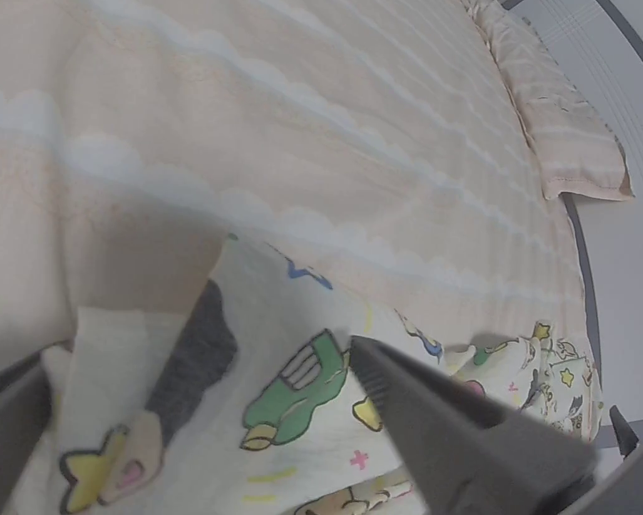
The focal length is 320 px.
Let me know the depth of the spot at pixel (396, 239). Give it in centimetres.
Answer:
It's about 19.5 centimetres away.
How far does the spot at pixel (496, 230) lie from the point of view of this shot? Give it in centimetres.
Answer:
Roughly 33.2 centimetres.
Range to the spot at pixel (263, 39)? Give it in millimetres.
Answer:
Around 153 millimetres.
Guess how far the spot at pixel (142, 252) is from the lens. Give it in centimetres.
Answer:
It's about 9.4 centimetres away.
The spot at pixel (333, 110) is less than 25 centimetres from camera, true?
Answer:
Yes
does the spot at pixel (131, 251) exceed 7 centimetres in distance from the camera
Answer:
Yes
